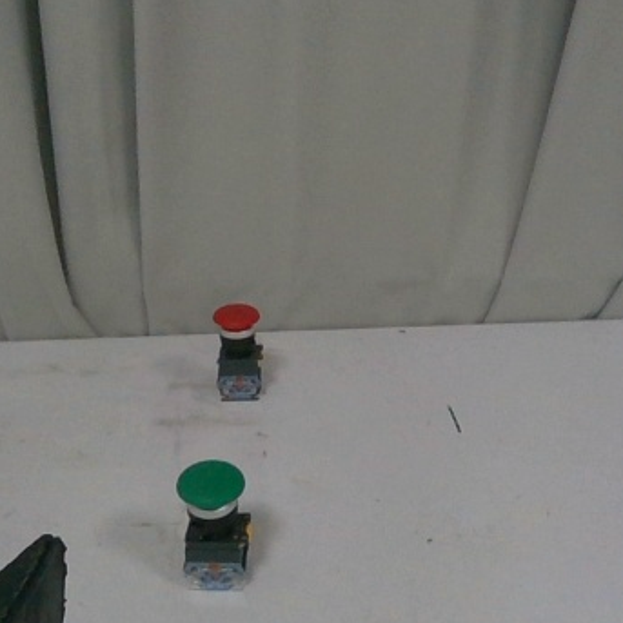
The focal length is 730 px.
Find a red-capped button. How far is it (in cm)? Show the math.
Location: (233, 316)
Endpoints: (213, 317), (258, 317)
Size in pixels = 258 - 213 = 45 px
Physical size ≈ 3.6 cm
Depth = focal length × physical size / size in pixels = 730 × 3.6 / 45 = 58.4 cm
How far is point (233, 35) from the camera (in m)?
0.545
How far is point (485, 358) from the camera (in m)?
0.665
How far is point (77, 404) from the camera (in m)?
0.610
